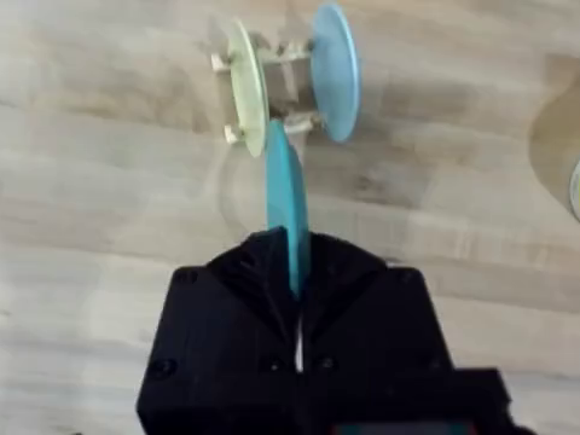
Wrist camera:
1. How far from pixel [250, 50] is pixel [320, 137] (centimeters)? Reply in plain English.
14.7 centimeters or so.
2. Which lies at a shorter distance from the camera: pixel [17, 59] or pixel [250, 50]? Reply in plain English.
Pretty sure it's pixel [250, 50].
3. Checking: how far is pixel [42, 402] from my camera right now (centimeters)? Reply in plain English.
Looks like 47.1 centimeters.
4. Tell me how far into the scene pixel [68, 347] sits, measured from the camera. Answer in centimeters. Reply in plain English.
That's 46.2 centimeters.
